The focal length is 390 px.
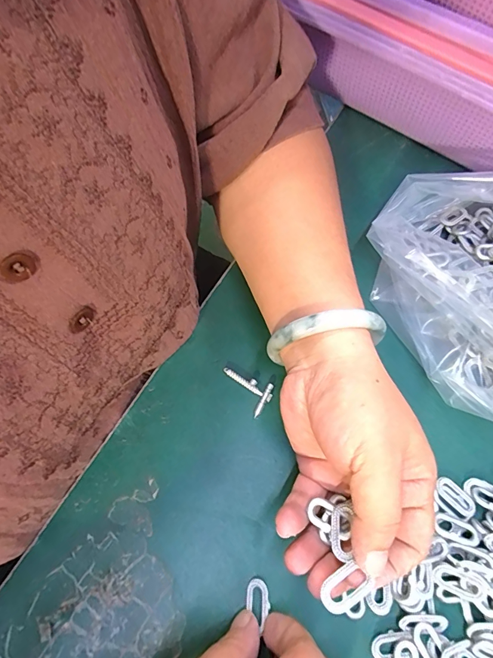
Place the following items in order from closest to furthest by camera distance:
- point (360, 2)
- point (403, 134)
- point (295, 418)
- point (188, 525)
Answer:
point (295, 418), point (188, 525), point (360, 2), point (403, 134)

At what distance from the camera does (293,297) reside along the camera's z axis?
226 millimetres

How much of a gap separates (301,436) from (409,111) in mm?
281

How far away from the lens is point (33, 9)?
137mm

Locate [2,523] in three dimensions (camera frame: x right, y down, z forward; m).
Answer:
(-0.117, 0.093, 0.187)

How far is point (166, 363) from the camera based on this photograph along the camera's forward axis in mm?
273

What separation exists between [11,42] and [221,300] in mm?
185

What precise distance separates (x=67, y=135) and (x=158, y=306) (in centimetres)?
9.5

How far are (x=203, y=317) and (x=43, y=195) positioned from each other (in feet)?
0.481

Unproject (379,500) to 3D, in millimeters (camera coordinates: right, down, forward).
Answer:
(58, 75, 170)

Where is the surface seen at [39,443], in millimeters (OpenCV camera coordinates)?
(-99, 54, 186)

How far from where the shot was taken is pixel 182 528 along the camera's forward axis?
0.780 feet

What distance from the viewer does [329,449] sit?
0.604 ft

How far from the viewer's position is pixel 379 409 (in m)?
0.180

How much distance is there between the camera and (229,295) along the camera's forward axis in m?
0.293

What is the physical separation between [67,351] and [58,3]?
0.136 m

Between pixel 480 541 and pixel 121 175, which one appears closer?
pixel 121 175

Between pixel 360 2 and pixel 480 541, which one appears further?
pixel 360 2

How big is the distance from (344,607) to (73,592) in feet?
0.497

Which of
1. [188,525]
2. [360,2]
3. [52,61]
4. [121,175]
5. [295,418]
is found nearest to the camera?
[52,61]

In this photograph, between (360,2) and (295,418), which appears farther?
(360,2)

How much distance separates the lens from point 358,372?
19.0 cm

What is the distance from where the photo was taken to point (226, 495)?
0.801ft
